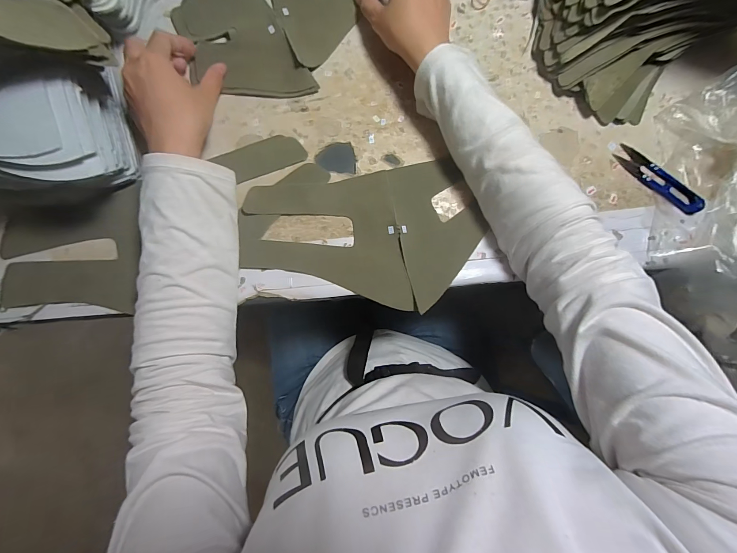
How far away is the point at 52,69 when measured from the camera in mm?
236

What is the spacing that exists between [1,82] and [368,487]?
371 millimetres

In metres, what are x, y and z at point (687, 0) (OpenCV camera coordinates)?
(0.280, -0.243, 0.288)

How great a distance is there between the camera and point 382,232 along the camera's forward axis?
0.338 m

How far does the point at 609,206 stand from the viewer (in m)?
0.350

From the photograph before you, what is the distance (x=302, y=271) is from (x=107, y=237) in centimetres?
20.3

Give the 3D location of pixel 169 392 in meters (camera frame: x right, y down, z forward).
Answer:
(-0.168, 0.098, 0.277)

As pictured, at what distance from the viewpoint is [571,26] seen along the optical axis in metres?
0.318

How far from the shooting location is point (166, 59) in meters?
0.286

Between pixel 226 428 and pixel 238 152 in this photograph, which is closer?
pixel 226 428

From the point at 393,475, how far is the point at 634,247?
13.36 inches

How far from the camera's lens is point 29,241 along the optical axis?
0.336 meters

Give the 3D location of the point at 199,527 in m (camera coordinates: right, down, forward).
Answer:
(-0.111, 0.165, 0.216)

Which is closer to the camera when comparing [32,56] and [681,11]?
[32,56]

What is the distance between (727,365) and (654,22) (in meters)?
0.393

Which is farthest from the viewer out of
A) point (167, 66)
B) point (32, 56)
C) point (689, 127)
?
point (689, 127)

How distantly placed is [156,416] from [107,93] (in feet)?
0.954

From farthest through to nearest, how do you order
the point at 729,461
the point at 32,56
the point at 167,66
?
1. the point at 167,66
2. the point at 32,56
3. the point at 729,461

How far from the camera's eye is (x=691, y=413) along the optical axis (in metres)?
0.179

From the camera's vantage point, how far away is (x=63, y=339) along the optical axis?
1.295m

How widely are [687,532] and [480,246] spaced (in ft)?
0.812

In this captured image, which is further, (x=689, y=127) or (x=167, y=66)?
(x=689, y=127)

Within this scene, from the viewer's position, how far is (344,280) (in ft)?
1.113
